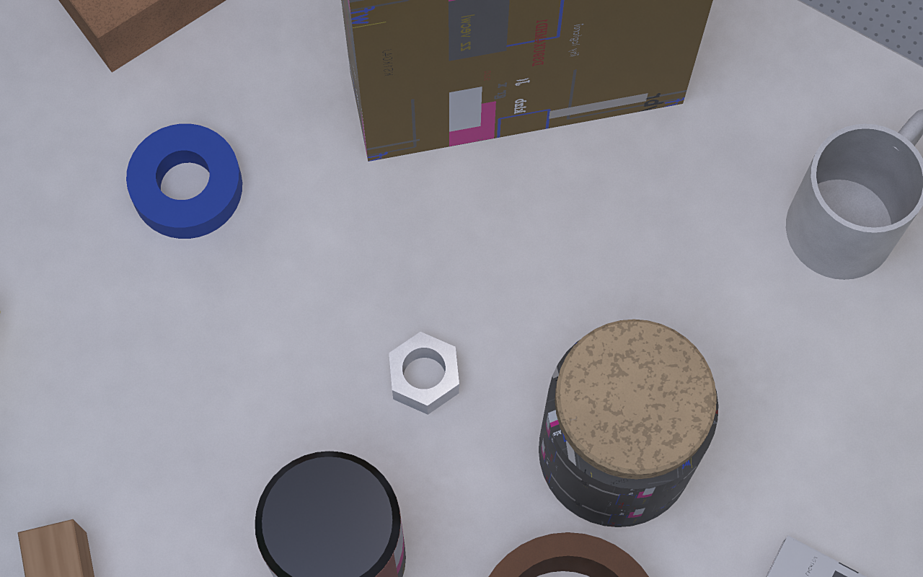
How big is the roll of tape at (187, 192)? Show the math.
Real size ~ 7.0 cm
Opposite edges: (166, 127), (202, 235)
Apparent size = sqrt((202 - 166)**2 + (235 - 127)**2) = 114 px
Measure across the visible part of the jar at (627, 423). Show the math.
Real size ~ 8.7 cm
Opposite edges: (545, 403), (709, 444)
Apparent size = sqrt((709 - 545)**2 + (444 - 403)**2) = 169 px
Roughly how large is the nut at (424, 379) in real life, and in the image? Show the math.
Real size ~ 4.7 cm
Opposite edges: (420, 332), (428, 413)
Apparent size = sqrt((428 - 420)**2 + (413 - 332)**2) = 81 px
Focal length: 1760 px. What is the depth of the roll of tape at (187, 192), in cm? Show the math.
Depth = focal length * real size / apparent size = 1760 * 7.0 / 114 = 108.1 cm
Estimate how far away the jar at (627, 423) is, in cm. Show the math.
Depth = focal length * real size / apparent size = 1760 * 8.7 / 169 = 90.6 cm
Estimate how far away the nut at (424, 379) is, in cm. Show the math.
Depth = focal length * real size / apparent size = 1760 * 4.7 / 81 = 102.1 cm
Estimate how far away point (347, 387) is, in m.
1.03
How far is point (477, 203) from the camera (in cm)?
106.6
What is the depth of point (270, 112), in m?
1.08
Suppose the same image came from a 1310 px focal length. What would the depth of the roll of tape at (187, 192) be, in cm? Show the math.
Depth = focal length * real size / apparent size = 1310 * 7.0 / 114 = 80.4 cm
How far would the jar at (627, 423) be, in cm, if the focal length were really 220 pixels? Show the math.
Depth = focal length * real size / apparent size = 220 * 8.7 / 169 = 11.3 cm
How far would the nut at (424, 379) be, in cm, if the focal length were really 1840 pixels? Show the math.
Depth = focal length * real size / apparent size = 1840 * 4.7 / 81 = 106.8 cm
